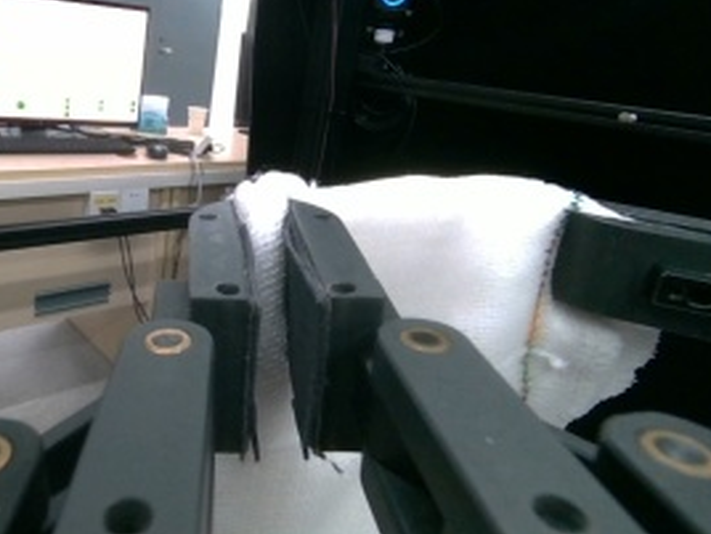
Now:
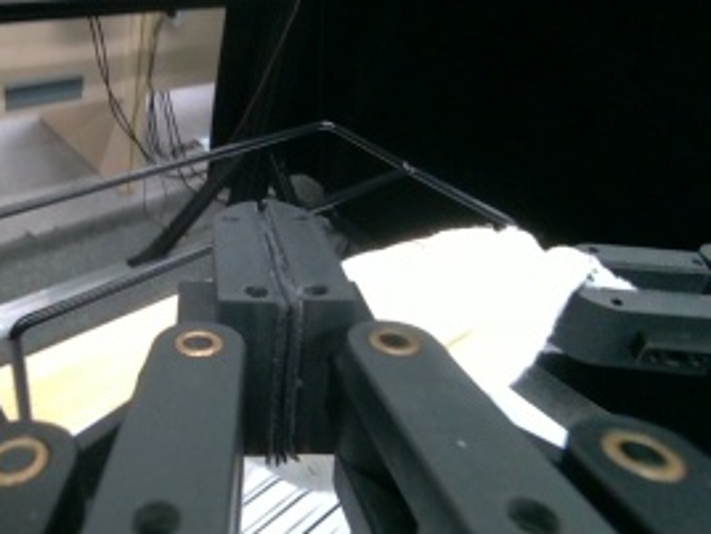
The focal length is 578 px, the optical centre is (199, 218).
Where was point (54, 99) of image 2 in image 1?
[82, 304]
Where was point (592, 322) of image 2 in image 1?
moved
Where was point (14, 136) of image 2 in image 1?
[42, 337]
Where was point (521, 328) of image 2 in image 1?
moved
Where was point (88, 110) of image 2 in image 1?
[114, 312]
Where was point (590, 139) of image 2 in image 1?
hidden
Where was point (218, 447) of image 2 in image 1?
on the gripper
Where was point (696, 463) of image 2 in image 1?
on the gripper
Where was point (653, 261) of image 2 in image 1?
moved
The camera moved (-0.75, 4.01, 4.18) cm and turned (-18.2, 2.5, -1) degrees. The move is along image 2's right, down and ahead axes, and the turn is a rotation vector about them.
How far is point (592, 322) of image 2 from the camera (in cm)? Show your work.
Match in image 1: it moved, so can't triangulate
Estimated depth ~ 16.3 cm
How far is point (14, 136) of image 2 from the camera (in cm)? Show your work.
Match in image 1: (42, 337)
Lens distortion: small
With the camera's turn undone = (42, 337) rotated by (18.2, -2.5, 1) degrees = (16, 149)
Disparity in y = 149 - 136 = 13 px
Pixels from centre = 149 - 218 = -69 px
Depth = (focal length * move down - pixels from centre * move ahead) / disparity = (578 * 4.01 - (-69) * 4.18) / 13 = (2317.78 - (-288.42)) / 13 = 2606.2 / 13 = 200.5 cm
